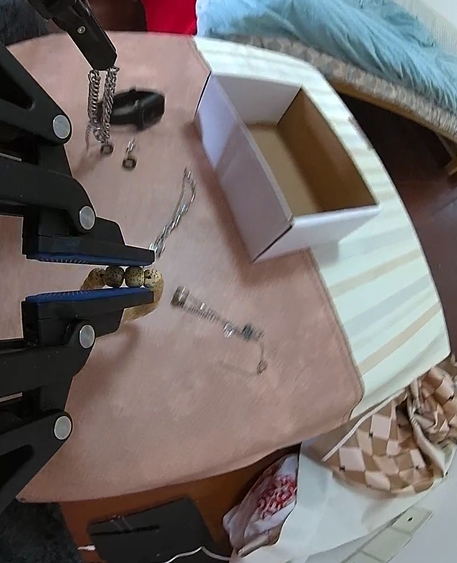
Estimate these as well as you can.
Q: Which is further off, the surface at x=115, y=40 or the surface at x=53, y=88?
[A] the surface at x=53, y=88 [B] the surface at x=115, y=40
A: B
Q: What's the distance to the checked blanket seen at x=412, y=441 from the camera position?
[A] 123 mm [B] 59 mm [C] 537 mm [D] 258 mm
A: C
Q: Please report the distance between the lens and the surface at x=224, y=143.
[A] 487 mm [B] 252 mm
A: B
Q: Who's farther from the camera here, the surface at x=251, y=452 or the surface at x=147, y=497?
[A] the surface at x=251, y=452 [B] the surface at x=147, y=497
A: B
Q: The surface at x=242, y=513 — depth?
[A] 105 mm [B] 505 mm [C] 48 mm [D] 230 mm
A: B
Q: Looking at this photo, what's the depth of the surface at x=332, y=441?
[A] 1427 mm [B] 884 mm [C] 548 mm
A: C
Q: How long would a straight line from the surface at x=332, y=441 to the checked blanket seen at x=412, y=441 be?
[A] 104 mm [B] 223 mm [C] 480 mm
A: B
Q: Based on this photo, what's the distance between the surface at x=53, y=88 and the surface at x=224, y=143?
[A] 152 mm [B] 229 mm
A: B
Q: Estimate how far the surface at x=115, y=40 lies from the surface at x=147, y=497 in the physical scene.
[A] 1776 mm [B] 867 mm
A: B
